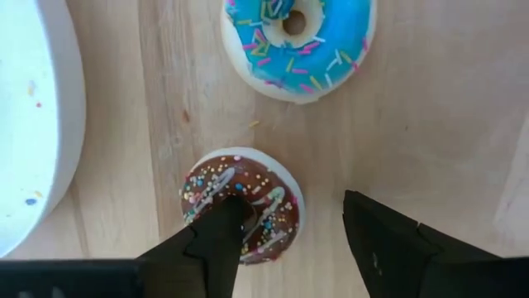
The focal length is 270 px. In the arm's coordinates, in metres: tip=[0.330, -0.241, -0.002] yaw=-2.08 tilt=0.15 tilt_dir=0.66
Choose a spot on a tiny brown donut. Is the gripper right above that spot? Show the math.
Tiny brown donut: pixel (258, 192)
Going straight down, the gripper lands at: (291, 198)
Offset right in the picture ~ -0.011 m
Offset up in the picture ~ 0.010 m
Picture right, in the arm's axes = (cos(yaw), sin(yaw)) = (cos(-2.08), sin(-2.08)) = (-0.487, -0.873)
Picture up, in the arm's axes = (-sin(yaw), cos(yaw)) = (0.873, -0.487)
Move = offset right * picture right + offset up * picture up = -0.011 * (-0.487, -0.873) + 0.010 * (0.873, -0.487) = (0.014, 0.005) m
Target = tip + move = (0.330, -0.241) + (0.014, 0.005) = (0.344, -0.236) m
Distance to move = sqrt(0.014**2 + 0.005**2) = 0.015 m
Lined up (within 0.02 m)? 0.015 < 0.02, so yes
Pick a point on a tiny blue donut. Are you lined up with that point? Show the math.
Tiny blue donut: pixel (331, 41)
Going straight down, the gripper lands at: (291, 198)
Offset right in the picture ~ 0.012 m
Offset up in the picture ~ 0.058 m
Picture right, in the arm's axes = (cos(yaw), sin(yaw)) = (cos(-2.08), sin(-2.08)) = (-0.487, -0.873)
Picture up, in the arm's axes = (-sin(yaw), cos(yaw)) = (0.873, -0.487)
Move = offset right * picture right + offset up * picture up = 0.012 * (-0.487, -0.873) + 0.058 * (0.873, -0.487) = (0.045, -0.039) m
Target = tip + move = (0.330, -0.241) + (0.045, -0.039) = (0.375, -0.280) m
Distance to move = sqrt(0.045**2 + (-0.039)**2) = 0.060 m
Lined up (within 0.02 m)? 0.060 >= 0.02, so no
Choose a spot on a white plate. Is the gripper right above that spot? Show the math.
White plate: pixel (34, 124)
Going straight down, the gripper lands at: (291, 198)
Offset right in the picture ~ -0.123 m
Offset up in the picture ~ 0.028 m
Picture right, in the arm's axes = (cos(yaw), sin(yaw)) = (cos(-2.08), sin(-2.08)) = (-0.487, -0.873)
Picture up, in the arm's axes = (-sin(yaw), cos(yaw)) = (0.873, -0.487)
Move = offset right * picture right + offset up * picture up = -0.123 * (-0.487, -0.873) + 0.028 * (0.873, -0.487) = (0.084, 0.094) m
Target = tip + move = (0.330, -0.241) + (0.084, 0.094) = (0.414, -0.147) m
Distance to move = sqrt(0.084**2 + 0.094**2) = 0.126 m
Lined up (within 0.02 m)? 0.126 >= 0.02, so no
